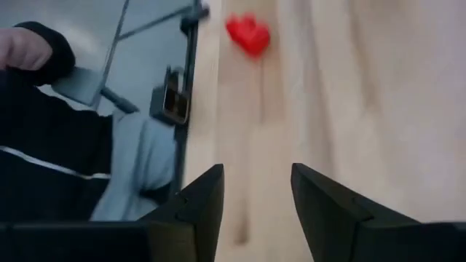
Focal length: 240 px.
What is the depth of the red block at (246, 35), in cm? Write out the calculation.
Actual size ≈ 4.4 cm
Opposite edges: (237, 45), (261, 21)
Size in pixels = √((261 - 237)² + (45 - 21)²) = 34 px
Distance = focal length × actual size / size in pixels = 240 × 4.4 / 34 = 31.1 cm
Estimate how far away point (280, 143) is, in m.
0.27
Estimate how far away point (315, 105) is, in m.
0.26
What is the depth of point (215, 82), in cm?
34.3
